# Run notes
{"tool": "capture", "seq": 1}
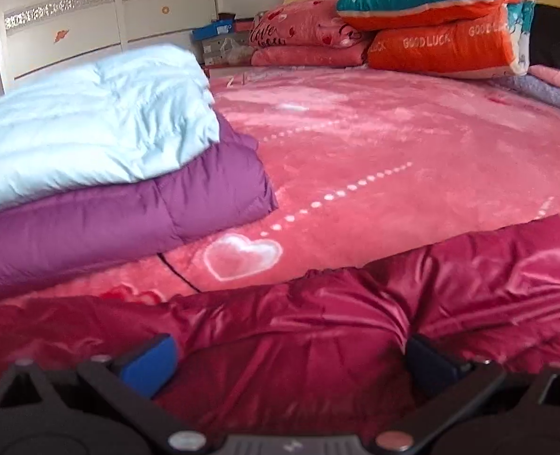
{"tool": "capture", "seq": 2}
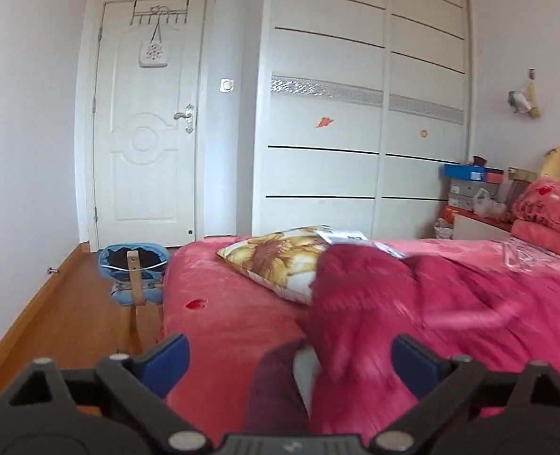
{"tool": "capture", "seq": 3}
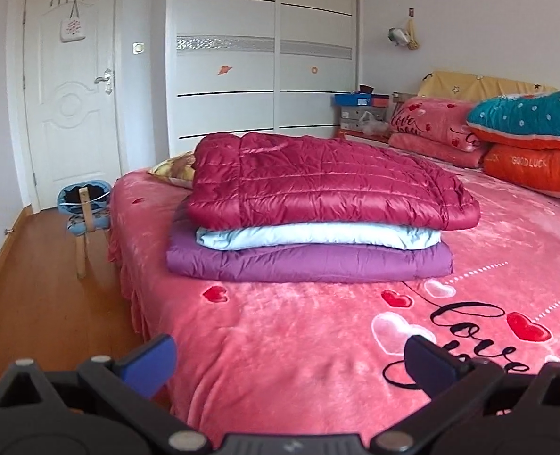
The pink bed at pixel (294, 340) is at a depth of 427 mm.
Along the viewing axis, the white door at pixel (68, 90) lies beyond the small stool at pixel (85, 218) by 795 mm.
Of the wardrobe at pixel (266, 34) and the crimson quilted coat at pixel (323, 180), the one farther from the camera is the wardrobe.
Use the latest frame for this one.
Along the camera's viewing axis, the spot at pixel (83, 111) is 2181 mm out.
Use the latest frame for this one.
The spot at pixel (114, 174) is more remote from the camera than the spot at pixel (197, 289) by 1917 mm.
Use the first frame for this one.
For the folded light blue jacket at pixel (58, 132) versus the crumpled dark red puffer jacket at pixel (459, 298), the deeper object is the folded light blue jacket.
